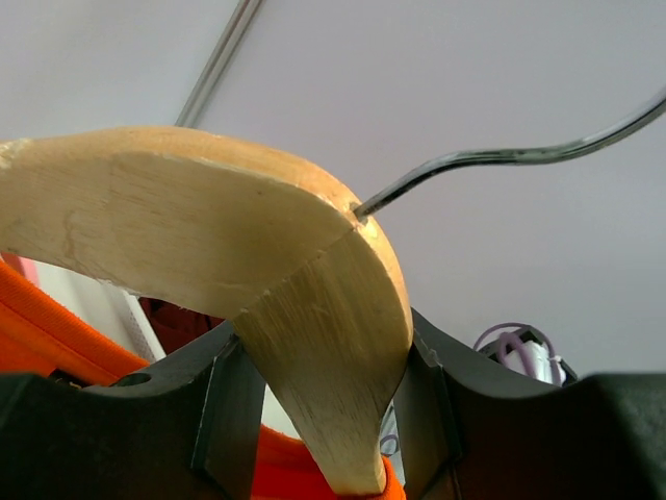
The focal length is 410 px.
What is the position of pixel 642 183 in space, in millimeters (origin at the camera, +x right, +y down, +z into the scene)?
(458, -104, 597)

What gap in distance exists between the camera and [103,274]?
0.10 meters

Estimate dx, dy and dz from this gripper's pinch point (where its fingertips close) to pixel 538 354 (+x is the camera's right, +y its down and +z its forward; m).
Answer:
(0.263, 0.110, 0.367)

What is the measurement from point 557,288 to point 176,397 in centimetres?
74.1

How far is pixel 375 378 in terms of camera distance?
103mm

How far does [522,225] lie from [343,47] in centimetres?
44.7

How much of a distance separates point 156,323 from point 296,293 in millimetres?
544

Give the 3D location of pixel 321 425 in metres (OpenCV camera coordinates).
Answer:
(-0.004, 0.049, 0.115)

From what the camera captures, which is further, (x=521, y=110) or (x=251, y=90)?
(x=251, y=90)

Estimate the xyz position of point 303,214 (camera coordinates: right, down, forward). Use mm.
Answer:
(-6, -8, 83)

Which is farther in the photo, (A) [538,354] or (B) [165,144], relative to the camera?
(A) [538,354]

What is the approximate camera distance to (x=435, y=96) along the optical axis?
0.69 meters

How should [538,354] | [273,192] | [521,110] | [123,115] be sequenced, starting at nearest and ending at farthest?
[273,192] < [538,354] < [521,110] < [123,115]

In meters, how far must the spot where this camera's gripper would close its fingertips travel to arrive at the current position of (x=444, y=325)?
0.68

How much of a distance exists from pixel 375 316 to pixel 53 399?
6.6cm

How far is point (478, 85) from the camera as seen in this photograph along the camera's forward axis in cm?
65.6

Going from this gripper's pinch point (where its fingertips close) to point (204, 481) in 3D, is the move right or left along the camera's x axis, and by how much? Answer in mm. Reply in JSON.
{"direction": "left", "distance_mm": 22}

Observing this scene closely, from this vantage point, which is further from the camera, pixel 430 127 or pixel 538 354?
pixel 430 127

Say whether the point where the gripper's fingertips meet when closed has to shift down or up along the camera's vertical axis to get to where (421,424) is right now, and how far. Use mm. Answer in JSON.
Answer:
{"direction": "down", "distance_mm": 20}

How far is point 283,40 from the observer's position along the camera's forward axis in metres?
0.78

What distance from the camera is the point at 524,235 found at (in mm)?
684

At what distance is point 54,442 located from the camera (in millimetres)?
38

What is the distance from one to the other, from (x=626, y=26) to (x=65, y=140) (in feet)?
2.37

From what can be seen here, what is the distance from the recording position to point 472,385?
6.8 cm

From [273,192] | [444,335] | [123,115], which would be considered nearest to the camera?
[273,192]

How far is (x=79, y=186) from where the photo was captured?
0.09 m

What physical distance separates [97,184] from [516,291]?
73.3 cm
